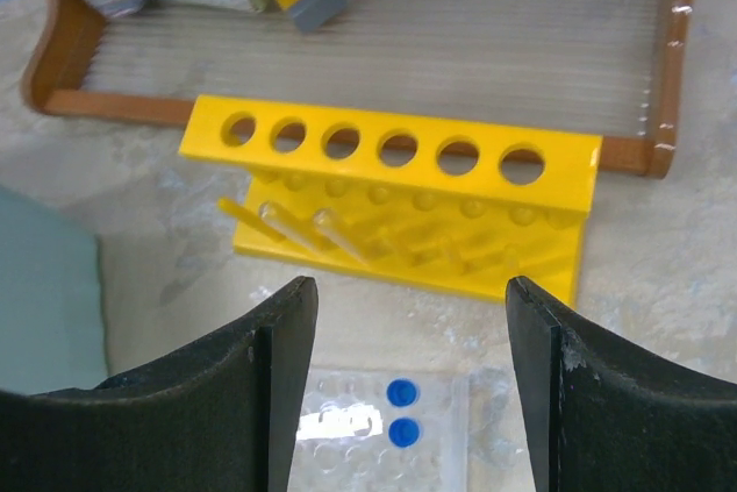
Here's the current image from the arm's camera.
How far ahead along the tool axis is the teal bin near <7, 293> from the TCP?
Roughly 6.9 cm
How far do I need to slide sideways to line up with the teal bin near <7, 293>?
Left 23.1 cm
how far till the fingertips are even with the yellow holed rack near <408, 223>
Roughly 12.8 cm
